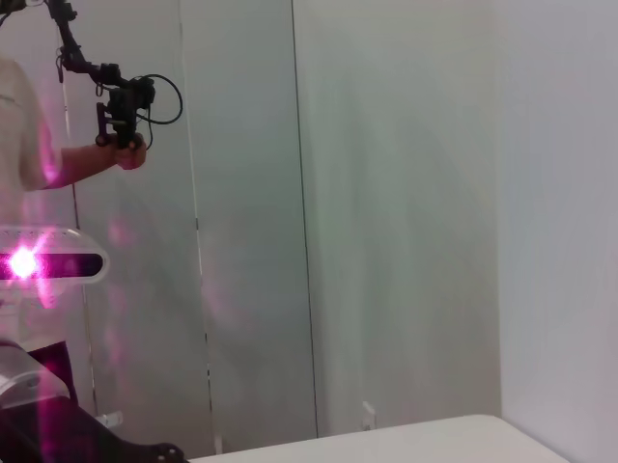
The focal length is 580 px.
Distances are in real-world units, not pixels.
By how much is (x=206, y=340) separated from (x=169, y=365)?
0.474ft

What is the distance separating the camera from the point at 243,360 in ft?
6.573

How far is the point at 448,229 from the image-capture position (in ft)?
3.642

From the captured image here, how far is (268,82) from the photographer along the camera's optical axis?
195.3 centimetres

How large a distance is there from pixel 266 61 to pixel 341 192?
60.4cm

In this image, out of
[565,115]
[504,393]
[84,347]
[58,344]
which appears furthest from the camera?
[84,347]

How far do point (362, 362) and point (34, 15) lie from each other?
1438 mm

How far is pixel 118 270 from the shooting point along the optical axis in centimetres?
191.4

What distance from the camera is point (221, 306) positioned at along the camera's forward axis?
1.977 meters

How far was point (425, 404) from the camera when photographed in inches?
49.85

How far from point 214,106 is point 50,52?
51.8 centimetres

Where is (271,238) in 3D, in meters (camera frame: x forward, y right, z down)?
(1.982, -0.149, 0.018)

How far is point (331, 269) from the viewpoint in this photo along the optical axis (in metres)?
1.769

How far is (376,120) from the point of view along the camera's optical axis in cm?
137.5

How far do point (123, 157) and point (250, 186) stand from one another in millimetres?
592

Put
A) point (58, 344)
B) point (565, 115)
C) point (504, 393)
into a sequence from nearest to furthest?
point (565, 115) → point (504, 393) → point (58, 344)

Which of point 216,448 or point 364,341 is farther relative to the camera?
point 216,448

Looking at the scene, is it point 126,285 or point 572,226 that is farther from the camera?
point 126,285

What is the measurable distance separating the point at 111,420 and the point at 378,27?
147.0 centimetres

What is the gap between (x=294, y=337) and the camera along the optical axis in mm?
2017

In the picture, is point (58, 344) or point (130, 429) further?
point (130, 429)

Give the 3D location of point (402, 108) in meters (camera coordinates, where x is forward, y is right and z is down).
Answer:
(1.245, 0.184, -0.266)

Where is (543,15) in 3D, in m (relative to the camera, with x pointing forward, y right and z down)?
(0.629, 0.242, -0.232)
